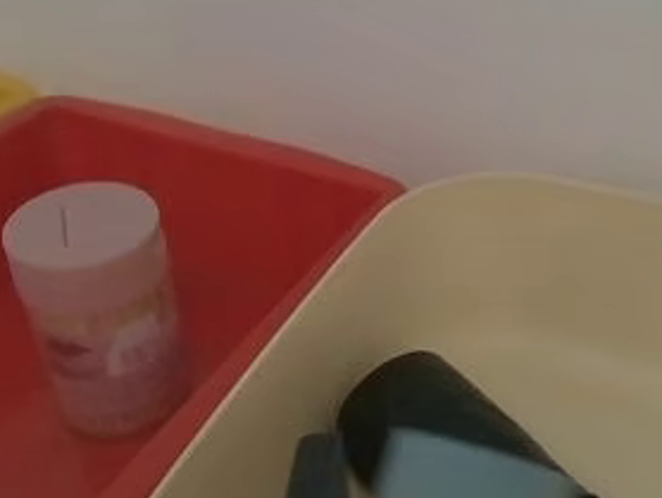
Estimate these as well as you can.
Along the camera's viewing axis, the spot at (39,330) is 324 millimeters out.
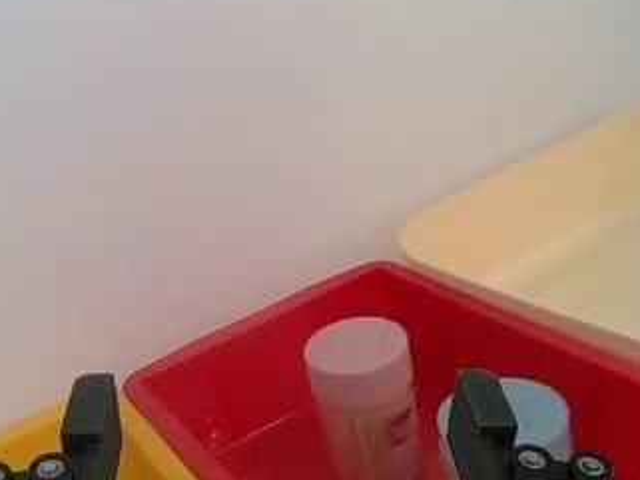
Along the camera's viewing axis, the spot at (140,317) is 466 millimeters out.
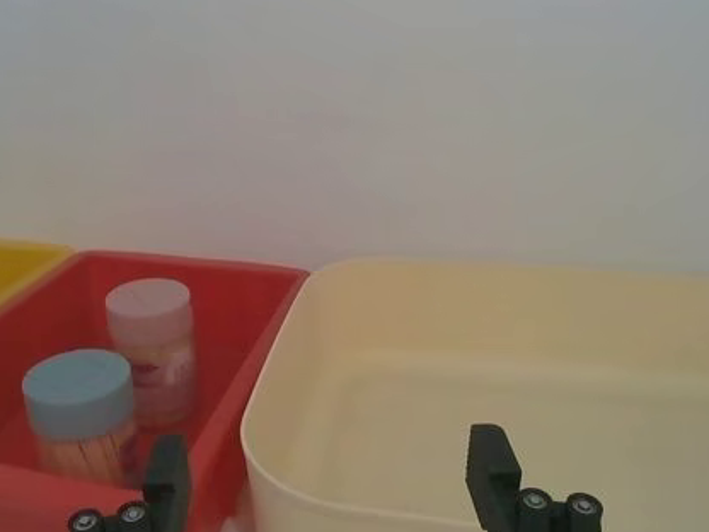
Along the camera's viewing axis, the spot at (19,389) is 399 millimeters out.
